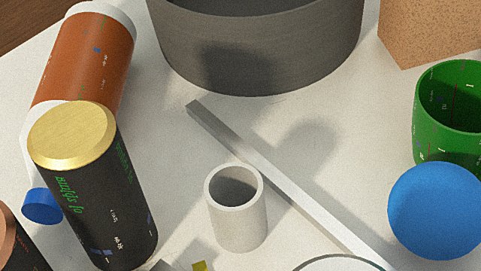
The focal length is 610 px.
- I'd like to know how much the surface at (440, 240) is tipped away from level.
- 67°
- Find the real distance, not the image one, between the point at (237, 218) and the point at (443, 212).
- 13.1 cm
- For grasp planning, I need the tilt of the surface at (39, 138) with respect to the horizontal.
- 0°
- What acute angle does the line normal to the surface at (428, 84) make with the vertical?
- 88°
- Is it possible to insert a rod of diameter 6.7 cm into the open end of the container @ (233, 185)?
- no
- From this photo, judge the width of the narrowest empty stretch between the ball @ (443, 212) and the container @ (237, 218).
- 8.4 cm
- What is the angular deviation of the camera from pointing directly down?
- 40°
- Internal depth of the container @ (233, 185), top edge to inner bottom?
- 5.3 cm
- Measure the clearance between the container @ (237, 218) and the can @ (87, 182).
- 4.1 cm
